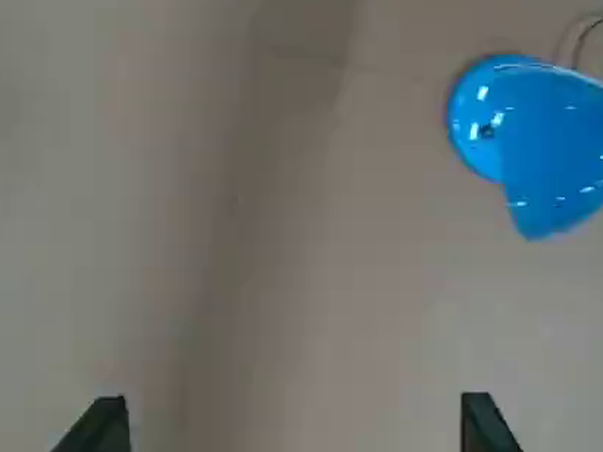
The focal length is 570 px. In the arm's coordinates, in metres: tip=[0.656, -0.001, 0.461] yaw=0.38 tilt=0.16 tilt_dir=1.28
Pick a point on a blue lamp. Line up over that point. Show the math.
Blue lamp: pixel (594, 139)
Going straight down, the gripper lands at: (282, 254)
Gap right in the image: about 0.162 m
Gap up in the image: about 0.086 m
Image right, in the arm's axes = (cos(yaw), sin(yaw)) = (cos(0.38), sin(0.38)) = (0.929, 0.371)
Image up, in the arm's axes = (-sin(yaw), cos(yaw)) = (-0.371, 0.929)
Move = gap right * image right + gap up * image up = 0.162 * (0.929, 0.371) + 0.086 * (-0.371, 0.929) = (0.119, 0.140) m
New position = tip + move = (0.656, -0.001) + (0.119, 0.140) = (0.775, 0.139) m
Length of the move = sqrt(0.119^2 + 0.140^2) = 0.184 m
Lined up before the move (within 0.02 m)? 0.184 >= 0.02, so no
